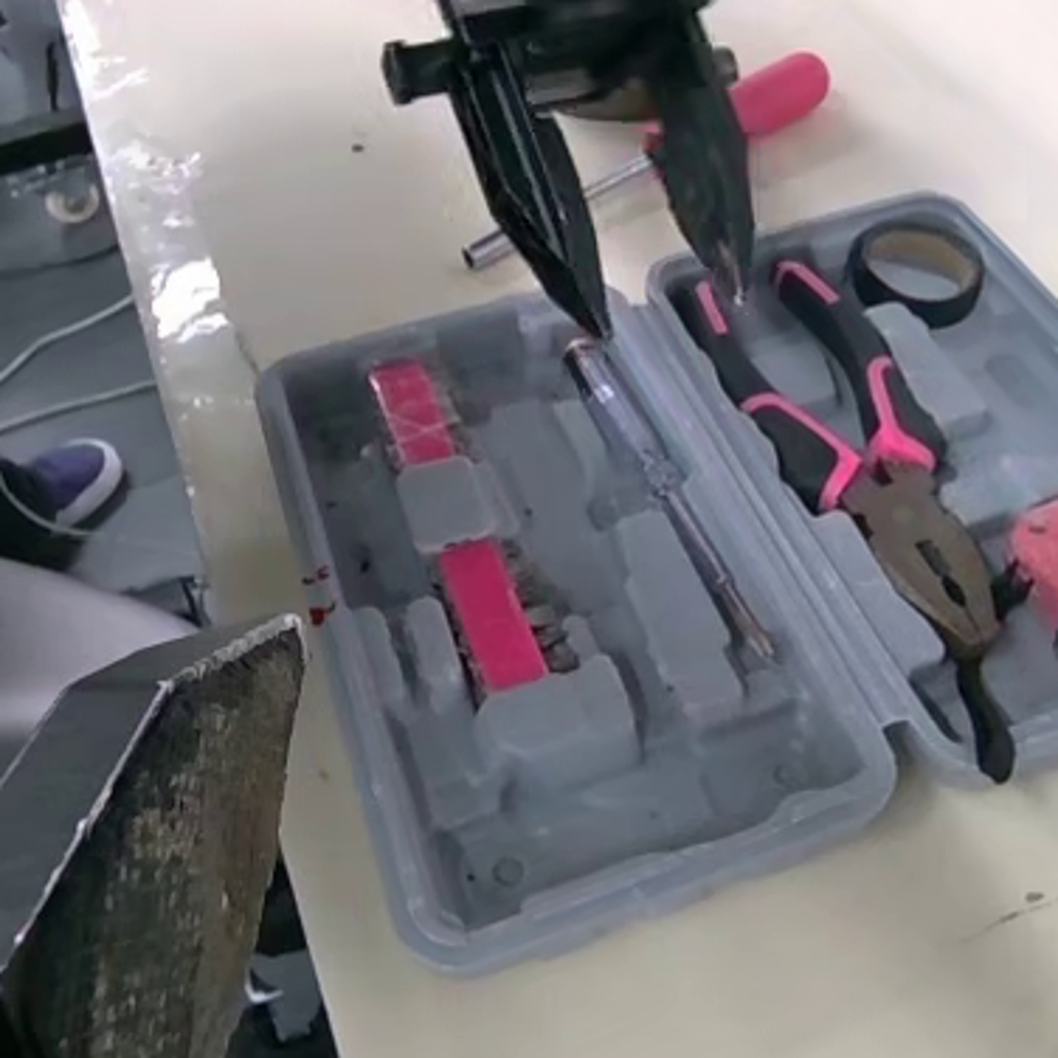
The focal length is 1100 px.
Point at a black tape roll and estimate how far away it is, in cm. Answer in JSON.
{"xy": [924, 246], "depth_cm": 35.9}
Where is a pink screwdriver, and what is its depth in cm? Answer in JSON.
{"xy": [780, 91], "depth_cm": 41.0}
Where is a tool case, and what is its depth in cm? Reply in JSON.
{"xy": [555, 808], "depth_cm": 26.3}
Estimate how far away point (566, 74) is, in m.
0.278
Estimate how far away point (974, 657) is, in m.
0.276
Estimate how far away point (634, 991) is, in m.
0.243
